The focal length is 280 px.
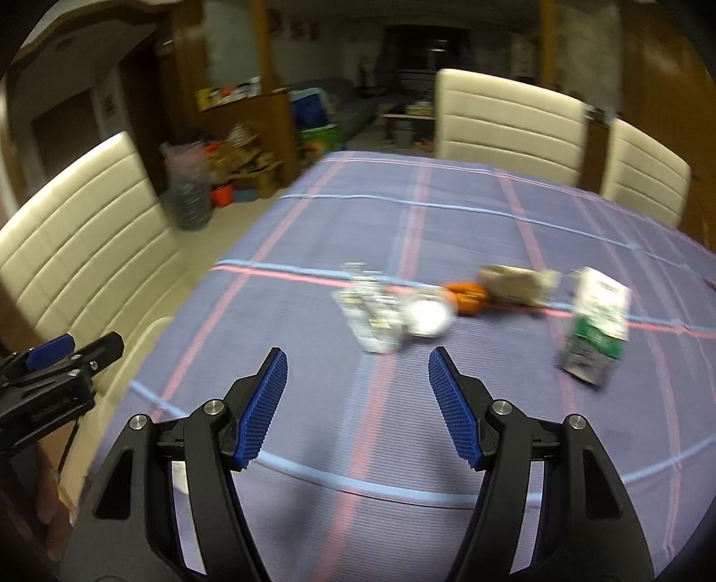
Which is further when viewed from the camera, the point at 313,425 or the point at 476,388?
the point at 313,425

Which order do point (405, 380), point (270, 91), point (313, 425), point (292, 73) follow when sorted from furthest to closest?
1. point (292, 73)
2. point (270, 91)
3. point (405, 380)
4. point (313, 425)

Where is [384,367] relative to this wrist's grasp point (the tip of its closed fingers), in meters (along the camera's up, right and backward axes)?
(-0.021, 0.019, -0.064)

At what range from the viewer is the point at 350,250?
0.293 meters

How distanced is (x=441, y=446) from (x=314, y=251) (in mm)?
226

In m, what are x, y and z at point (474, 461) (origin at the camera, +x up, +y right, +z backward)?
(-0.049, 0.033, -0.061)

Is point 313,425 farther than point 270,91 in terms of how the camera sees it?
No

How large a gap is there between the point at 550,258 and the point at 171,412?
1.352ft

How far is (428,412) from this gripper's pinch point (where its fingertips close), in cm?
7.4

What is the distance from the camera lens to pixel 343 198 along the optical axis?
1.251ft

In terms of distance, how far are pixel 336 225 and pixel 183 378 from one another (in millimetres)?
240

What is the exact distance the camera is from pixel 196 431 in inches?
2.41

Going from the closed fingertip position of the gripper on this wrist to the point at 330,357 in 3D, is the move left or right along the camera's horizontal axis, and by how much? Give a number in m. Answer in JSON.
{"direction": "left", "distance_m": 0.021}

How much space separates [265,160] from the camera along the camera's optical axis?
6.638 ft

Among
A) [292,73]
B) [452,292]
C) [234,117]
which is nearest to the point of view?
[452,292]

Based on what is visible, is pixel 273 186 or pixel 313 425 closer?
pixel 313 425

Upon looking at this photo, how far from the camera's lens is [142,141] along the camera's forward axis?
7.168ft

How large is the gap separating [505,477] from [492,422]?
2.3cm

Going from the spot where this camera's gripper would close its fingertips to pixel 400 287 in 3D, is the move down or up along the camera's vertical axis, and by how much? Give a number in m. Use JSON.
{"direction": "up", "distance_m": 0.036}

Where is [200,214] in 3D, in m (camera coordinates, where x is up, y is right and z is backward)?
(0.588, -1.272, -1.930)

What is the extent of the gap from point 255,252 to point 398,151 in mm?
2963

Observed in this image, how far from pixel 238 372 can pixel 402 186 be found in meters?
0.345

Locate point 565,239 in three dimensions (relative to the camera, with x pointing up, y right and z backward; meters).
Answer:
(0.065, 0.285, -0.294)

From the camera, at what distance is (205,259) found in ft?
5.345

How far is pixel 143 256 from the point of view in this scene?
0.458 m

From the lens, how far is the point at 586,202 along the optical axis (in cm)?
38.0

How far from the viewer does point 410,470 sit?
13.8 cm
